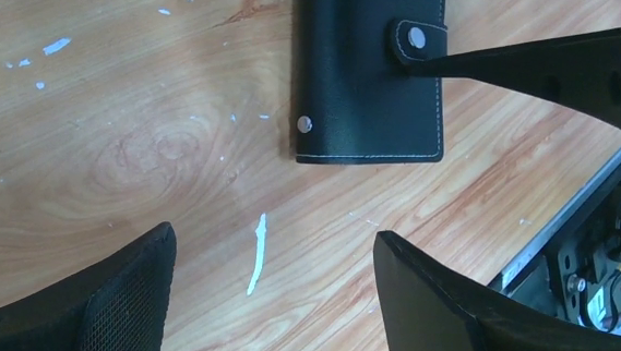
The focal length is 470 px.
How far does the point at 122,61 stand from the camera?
0.154 meters

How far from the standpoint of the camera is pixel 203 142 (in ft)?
0.574

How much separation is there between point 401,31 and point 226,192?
102 mm

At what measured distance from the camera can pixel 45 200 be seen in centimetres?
14.3

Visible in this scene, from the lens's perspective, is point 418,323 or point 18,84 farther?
point 18,84

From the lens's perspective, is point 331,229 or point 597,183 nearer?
point 331,229

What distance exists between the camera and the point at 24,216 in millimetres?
140

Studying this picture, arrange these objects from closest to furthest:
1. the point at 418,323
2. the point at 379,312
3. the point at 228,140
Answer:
the point at 418,323, the point at 228,140, the point at 379,312

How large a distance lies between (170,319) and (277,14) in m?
0.126

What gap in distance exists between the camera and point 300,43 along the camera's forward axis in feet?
0.632

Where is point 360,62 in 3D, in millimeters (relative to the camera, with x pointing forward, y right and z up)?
(199, 21, 47)

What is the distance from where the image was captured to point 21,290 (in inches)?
5.55

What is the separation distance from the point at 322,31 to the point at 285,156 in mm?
53

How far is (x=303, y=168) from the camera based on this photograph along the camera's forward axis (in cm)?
20.5

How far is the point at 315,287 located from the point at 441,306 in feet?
0.422

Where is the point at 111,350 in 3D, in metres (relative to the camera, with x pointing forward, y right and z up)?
(0.090, -0.039, -0.035)

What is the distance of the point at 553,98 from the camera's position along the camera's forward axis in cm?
14.1

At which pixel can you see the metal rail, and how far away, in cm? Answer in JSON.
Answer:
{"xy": [571, 243], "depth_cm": 35.0}
